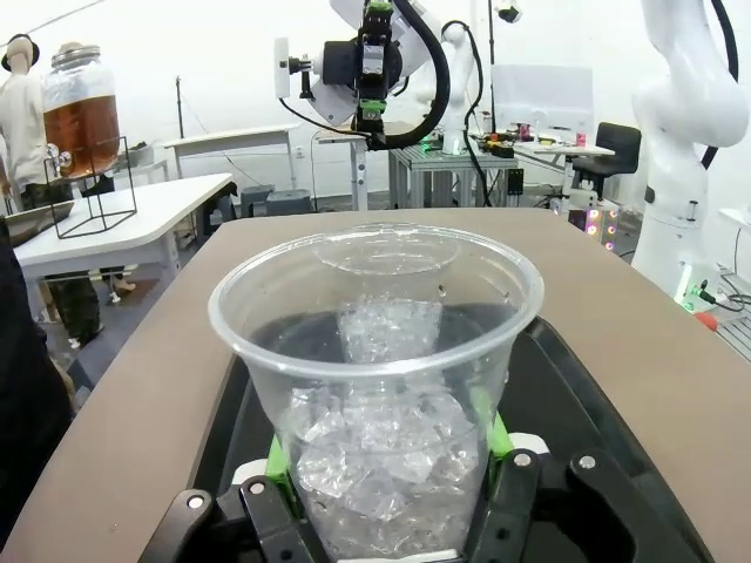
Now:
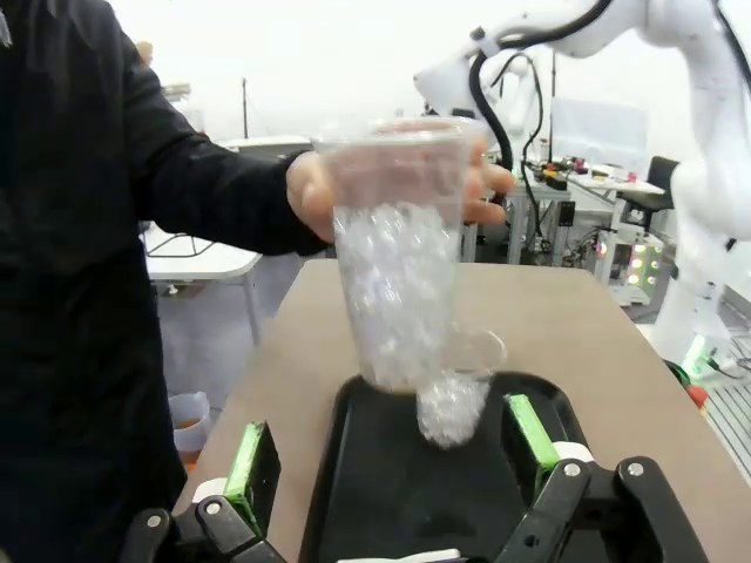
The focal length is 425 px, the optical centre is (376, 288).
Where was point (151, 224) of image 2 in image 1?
[71, 212]
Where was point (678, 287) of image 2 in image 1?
[656, 213]
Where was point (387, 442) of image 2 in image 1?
hidden
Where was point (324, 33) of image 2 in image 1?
[256, 24]
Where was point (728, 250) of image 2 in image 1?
[705, 168]
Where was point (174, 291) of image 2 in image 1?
[117, 299]
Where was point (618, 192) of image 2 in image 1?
[568, 157]
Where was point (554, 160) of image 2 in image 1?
[498, 131]
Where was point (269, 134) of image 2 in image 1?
[205, 132]
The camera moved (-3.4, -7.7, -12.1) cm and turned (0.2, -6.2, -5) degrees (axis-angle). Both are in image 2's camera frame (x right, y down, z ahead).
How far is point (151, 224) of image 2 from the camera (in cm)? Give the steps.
Match in image 1: (71, 212)
Lens distortion: too large to triangulate
Depth by eye ≈ 112.0 cm
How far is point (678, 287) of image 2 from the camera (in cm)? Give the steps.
Match in image 1: (656, 213)
Lens distortion: too large to triangulate
Depth by eye ≈ 65.2 cm
